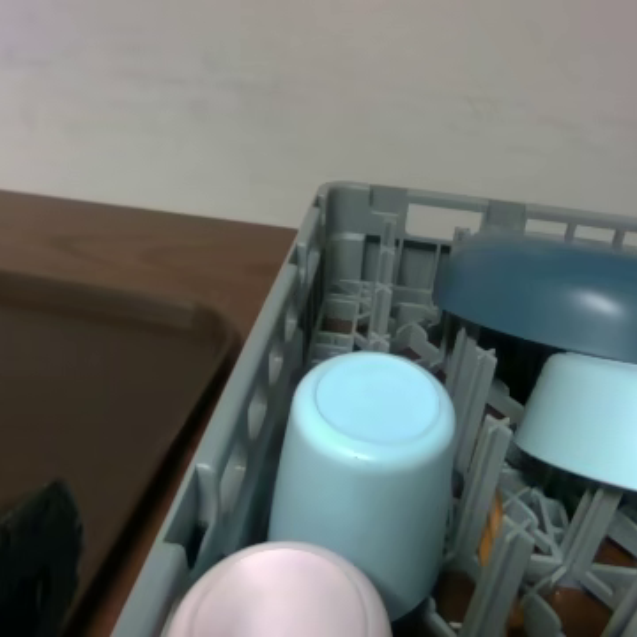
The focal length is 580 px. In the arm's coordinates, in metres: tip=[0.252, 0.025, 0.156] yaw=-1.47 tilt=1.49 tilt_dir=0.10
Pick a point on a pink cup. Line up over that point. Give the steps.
Pink cup: pixel (283, 598)
Going straight down, the gripper lands: below the picture
Offset right in the picture ≈ -0.012 m
Offset up in the picture ≈ 0.023 m
Picture right, in the arm's axes = (cos(yaw), sin(yaw)) = (cos(-1.47), sin(-1.47)) = (0.101, -0.995)
Picture up, in the arm's axes = (-sin(yaw), cos(yaw)) = (0.995, 0.101)
Move = offset right × picture right + offset up × picture up = -0.012 × (0.101, -0.995) + 0.023 × (0.995, 0.101) = (0.022, 0.014) m
Goal = tip + move = (0.252, 0.025) + (0.022, 0.014) = (0.274, 0.039) m
Distance to move = √(0.022² + 0.014²) = 0.026 m
Lined up already (within 0.02 m)? 0.026 ≥ 0.02, so no
